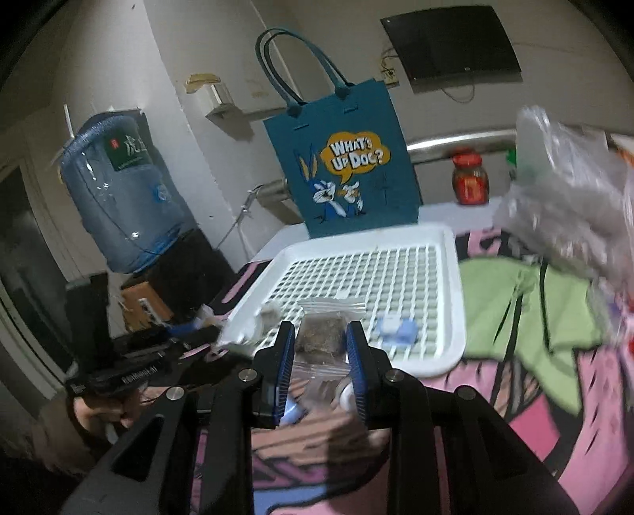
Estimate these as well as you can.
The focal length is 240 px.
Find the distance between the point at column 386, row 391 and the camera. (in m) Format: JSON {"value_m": 0.072}
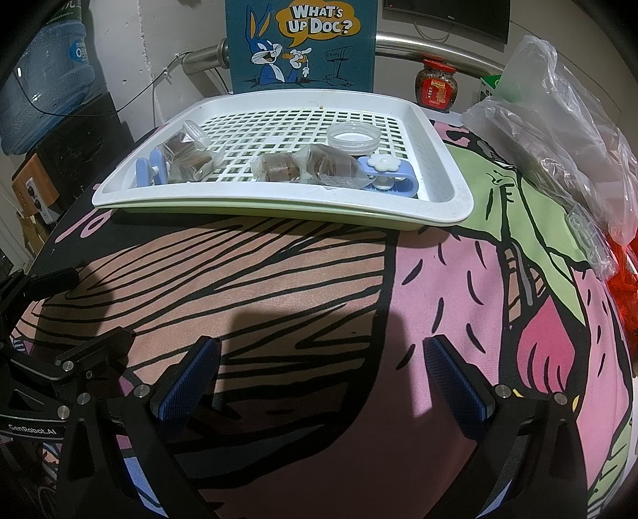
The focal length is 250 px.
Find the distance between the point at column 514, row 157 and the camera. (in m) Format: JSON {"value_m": 0.221}
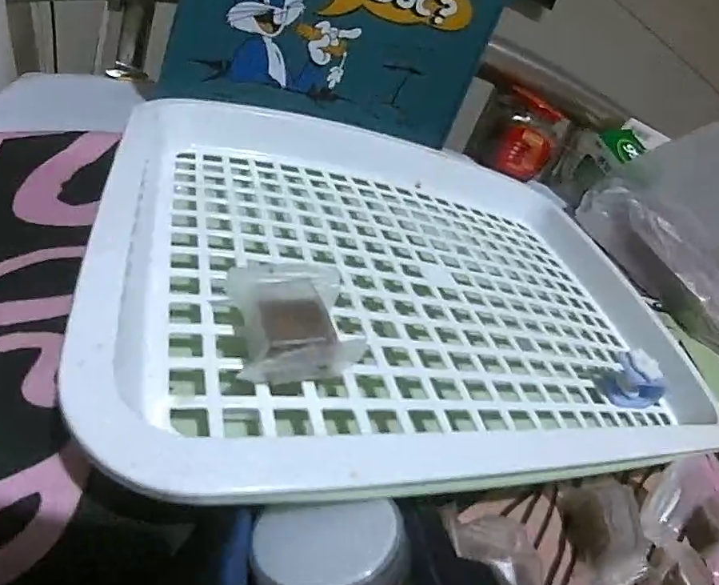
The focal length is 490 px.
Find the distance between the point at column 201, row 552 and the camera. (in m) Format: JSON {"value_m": 0.084}
